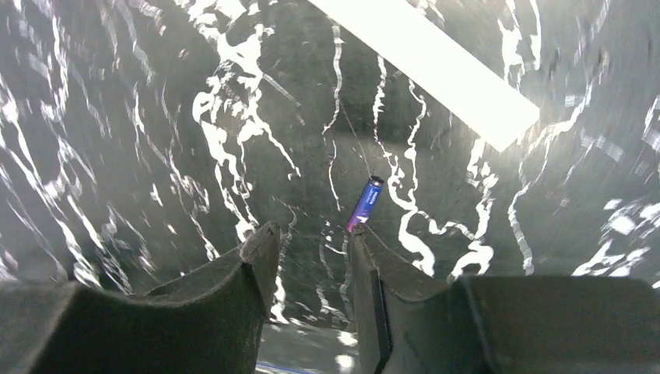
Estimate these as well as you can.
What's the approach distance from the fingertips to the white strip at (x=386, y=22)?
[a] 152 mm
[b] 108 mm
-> b
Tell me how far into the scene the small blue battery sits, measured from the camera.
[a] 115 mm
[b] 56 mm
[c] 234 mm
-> c
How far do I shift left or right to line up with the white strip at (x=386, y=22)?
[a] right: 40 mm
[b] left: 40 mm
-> a
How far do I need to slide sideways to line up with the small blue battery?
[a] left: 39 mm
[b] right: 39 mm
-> b
